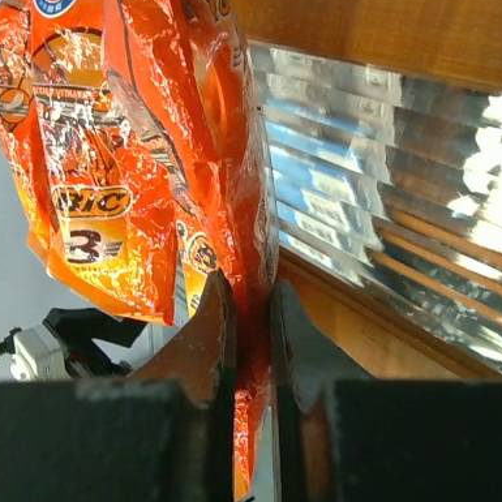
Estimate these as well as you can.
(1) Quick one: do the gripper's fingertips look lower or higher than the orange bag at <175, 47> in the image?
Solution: The gripper's fingertips are lower in the image.
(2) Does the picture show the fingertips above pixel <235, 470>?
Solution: Yes.
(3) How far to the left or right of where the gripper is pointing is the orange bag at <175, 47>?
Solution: My estimate is 0.015 meters left.
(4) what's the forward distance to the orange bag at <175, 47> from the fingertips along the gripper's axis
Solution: 0.007 meters in the pointing direction.
